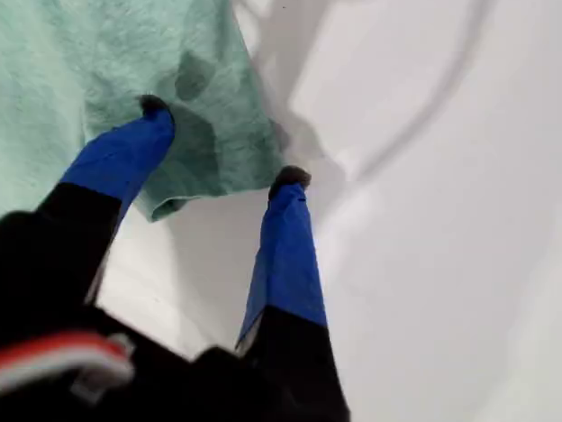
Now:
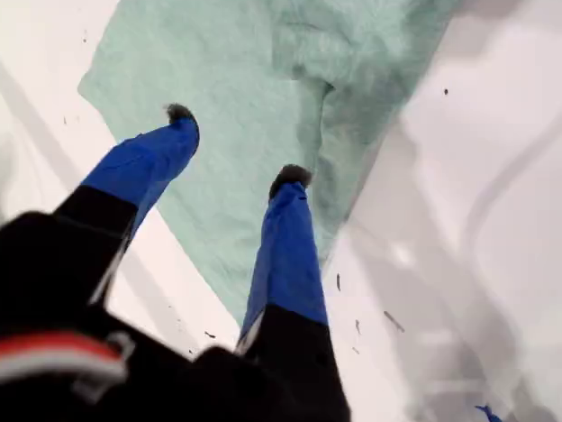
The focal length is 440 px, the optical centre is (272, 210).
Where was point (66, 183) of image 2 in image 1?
out of view
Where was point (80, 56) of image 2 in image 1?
out of view
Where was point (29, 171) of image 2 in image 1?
out of view
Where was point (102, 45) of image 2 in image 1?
out of view
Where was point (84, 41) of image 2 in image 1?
out of view
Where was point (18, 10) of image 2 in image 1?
out of view
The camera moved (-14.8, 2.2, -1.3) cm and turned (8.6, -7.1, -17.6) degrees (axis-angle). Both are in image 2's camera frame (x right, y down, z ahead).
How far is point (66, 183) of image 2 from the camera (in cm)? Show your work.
Same point in image 1: out of view, so can't triangulate
Depth by eye ≈ 45.0 cm
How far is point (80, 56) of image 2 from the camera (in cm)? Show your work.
Same point in image 1: out of view, so can't triangulate
Depth by eye ≈ 38.4 cm
